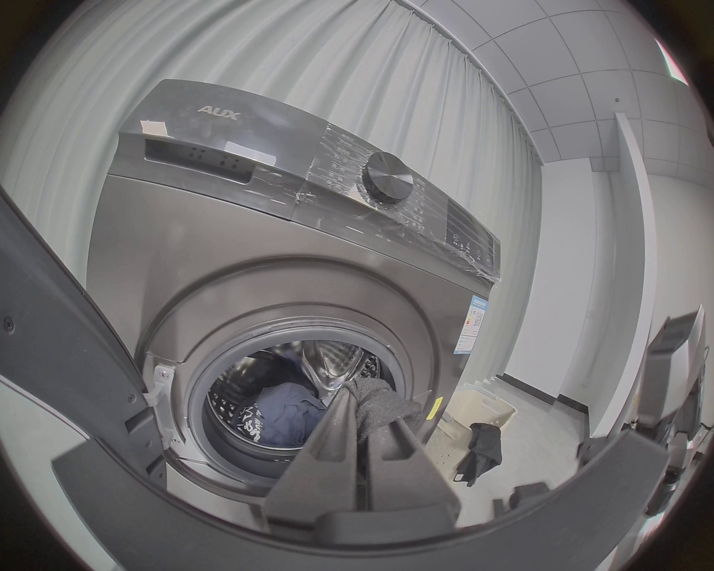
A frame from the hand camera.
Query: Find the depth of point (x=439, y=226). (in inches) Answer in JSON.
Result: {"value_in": 9}
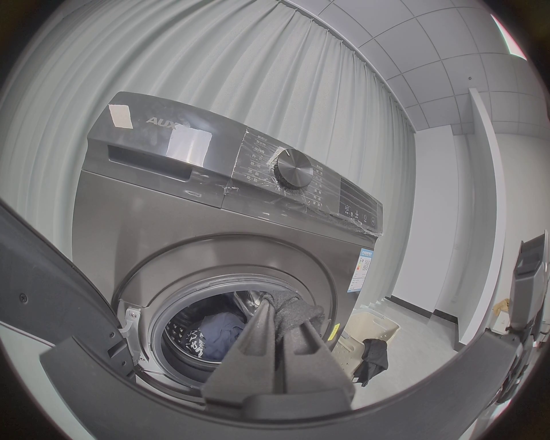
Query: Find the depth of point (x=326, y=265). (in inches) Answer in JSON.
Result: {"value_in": 11}
